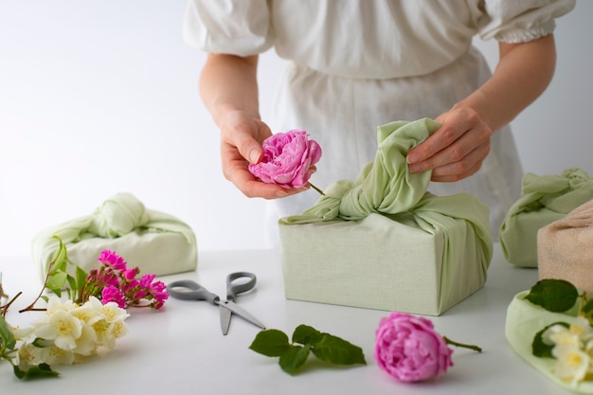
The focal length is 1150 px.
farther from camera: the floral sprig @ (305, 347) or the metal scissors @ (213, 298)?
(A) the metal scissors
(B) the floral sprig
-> (A)
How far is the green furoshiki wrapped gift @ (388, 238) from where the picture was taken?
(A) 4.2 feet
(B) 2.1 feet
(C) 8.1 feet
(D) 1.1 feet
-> (A)
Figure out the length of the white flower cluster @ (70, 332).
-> 0.4 feet
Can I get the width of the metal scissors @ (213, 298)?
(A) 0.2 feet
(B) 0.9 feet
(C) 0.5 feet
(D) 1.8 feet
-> (A)
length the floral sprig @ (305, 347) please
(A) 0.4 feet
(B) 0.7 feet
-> (A)
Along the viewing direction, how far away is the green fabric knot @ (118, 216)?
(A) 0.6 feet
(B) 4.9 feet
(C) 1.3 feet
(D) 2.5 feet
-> (B)
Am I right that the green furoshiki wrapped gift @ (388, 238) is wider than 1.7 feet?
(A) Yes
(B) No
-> (B)
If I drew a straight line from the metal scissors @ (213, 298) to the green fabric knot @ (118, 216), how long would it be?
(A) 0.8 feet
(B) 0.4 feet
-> (A)
